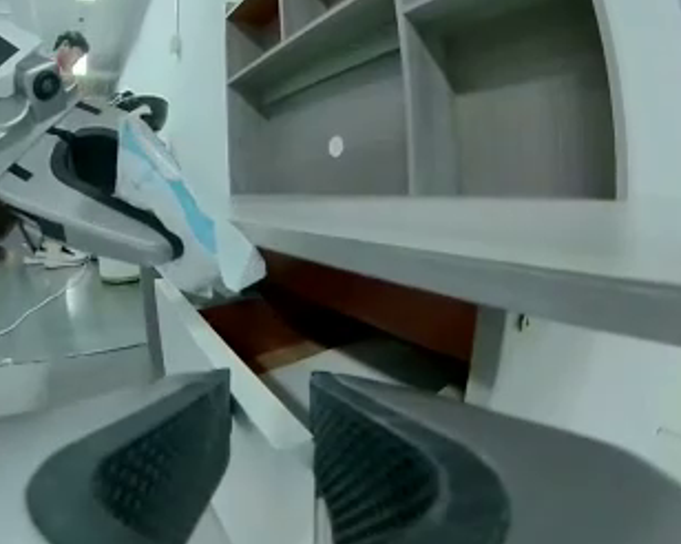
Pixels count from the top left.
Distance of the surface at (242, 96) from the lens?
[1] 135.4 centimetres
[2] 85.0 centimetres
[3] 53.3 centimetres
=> 2
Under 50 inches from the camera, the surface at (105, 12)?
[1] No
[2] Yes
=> 1
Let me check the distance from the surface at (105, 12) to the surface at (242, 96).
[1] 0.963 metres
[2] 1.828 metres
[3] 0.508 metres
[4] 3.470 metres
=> 4
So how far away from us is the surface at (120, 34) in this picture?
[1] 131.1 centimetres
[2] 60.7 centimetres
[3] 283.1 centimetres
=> 3
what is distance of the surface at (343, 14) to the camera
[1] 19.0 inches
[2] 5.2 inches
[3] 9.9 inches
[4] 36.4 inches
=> 1
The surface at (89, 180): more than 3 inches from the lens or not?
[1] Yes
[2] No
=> 1
